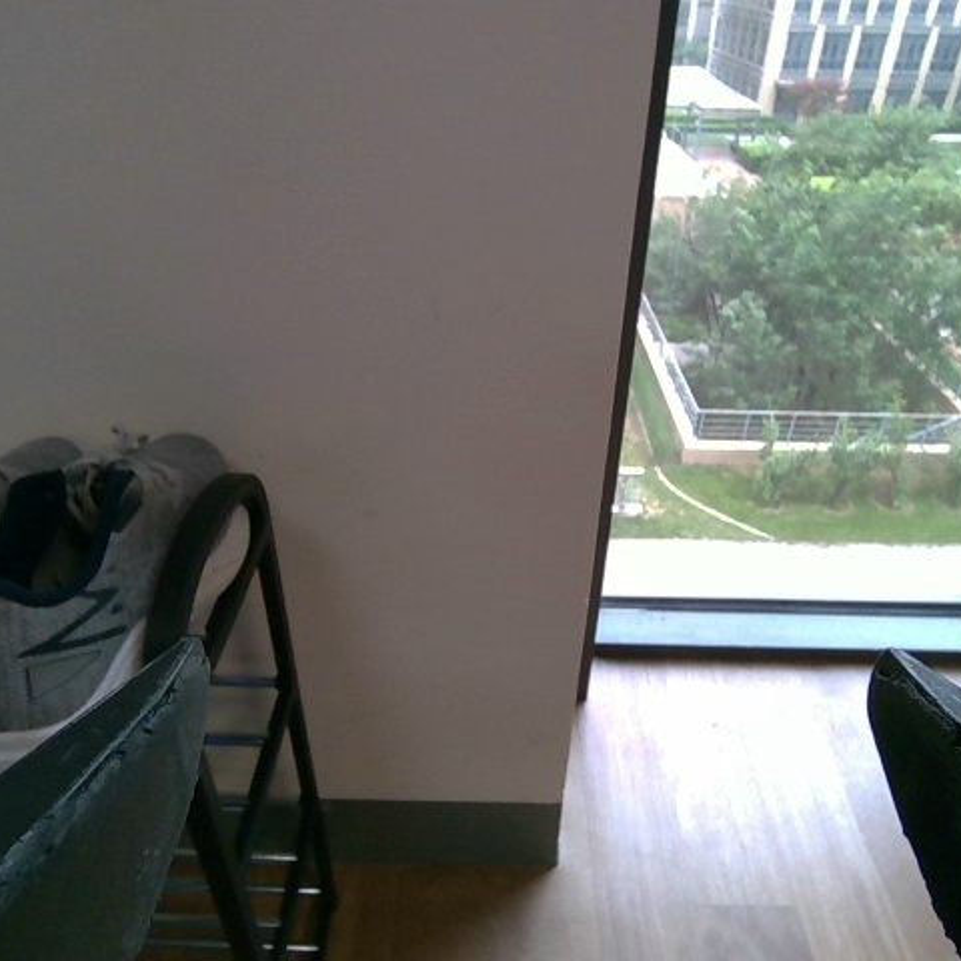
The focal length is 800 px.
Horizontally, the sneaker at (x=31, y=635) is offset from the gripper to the left.
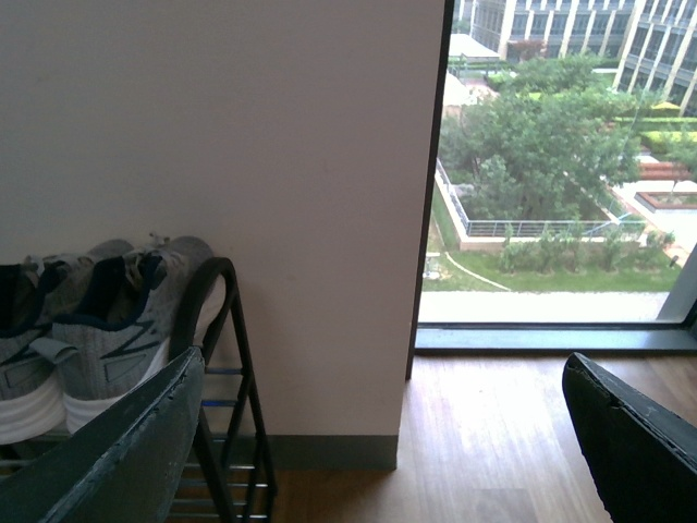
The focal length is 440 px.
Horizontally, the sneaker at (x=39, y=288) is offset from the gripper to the left.
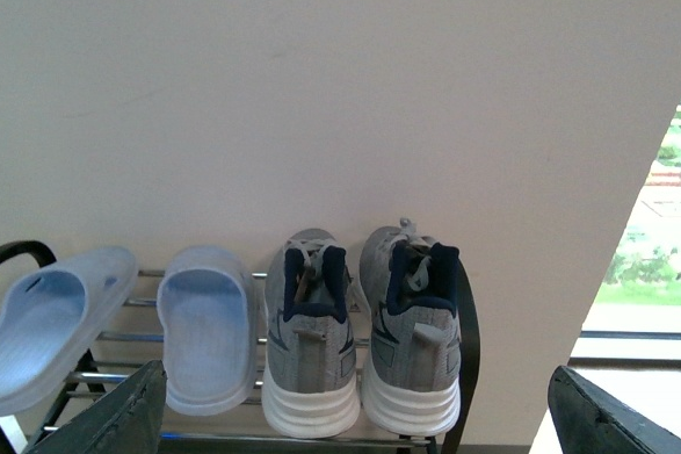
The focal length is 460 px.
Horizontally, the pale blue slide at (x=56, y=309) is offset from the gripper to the left.
